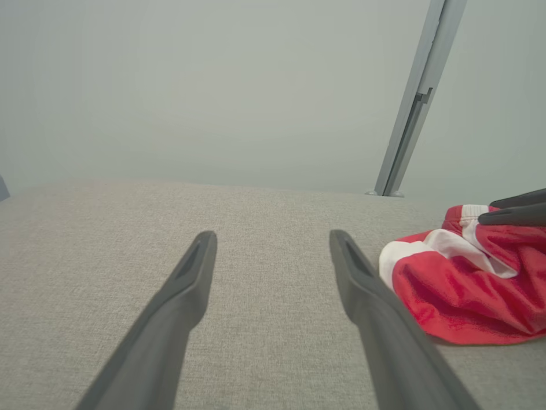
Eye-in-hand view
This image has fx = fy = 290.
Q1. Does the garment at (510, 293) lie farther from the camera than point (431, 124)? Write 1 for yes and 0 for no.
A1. 0

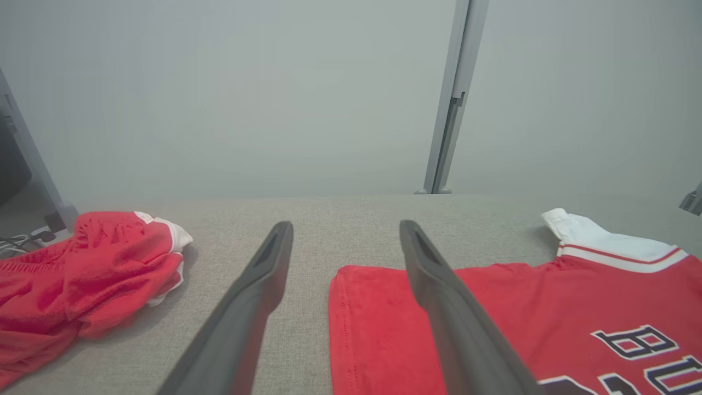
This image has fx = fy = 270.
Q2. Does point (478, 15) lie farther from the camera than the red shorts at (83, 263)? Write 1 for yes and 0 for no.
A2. 1

